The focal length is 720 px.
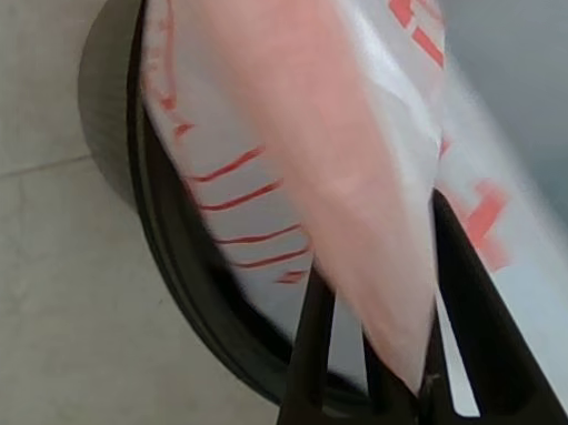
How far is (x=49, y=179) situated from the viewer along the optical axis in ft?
1.549

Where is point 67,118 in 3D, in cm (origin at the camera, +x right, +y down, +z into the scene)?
(-13.7, -6.0, 46.9)

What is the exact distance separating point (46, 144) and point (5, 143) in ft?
0.079

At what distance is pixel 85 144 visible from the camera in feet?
1.568

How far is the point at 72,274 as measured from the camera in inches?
19.30

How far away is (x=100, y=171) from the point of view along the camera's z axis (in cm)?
48.7

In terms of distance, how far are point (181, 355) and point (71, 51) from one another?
22.6cm

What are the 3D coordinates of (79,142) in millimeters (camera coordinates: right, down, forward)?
(-132, -45, 476)

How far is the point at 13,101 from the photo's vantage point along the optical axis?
45.5 centimetres

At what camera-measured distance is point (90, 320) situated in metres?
0.500

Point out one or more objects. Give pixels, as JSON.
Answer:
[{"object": "black bin", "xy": [131, 145]}]

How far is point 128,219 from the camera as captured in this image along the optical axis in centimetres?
50.1

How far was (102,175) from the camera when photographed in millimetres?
488
